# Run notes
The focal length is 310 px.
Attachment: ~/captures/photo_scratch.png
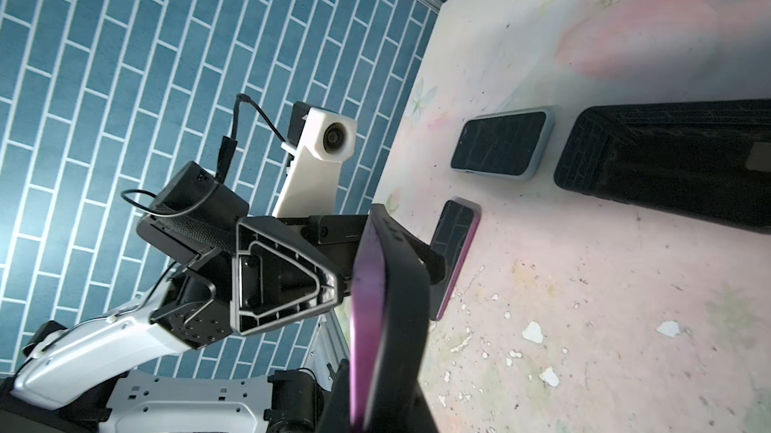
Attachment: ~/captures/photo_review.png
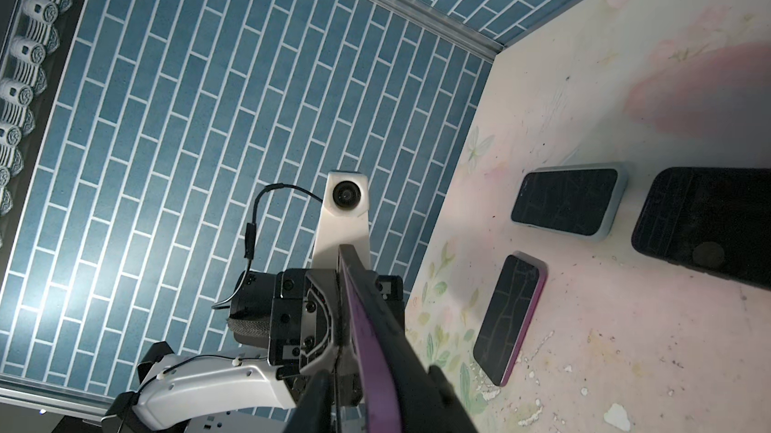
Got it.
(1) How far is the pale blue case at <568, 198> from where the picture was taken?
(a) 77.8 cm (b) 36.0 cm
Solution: (b)
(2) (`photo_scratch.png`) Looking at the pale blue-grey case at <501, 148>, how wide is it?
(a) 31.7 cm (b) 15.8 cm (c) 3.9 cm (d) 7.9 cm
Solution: (d)
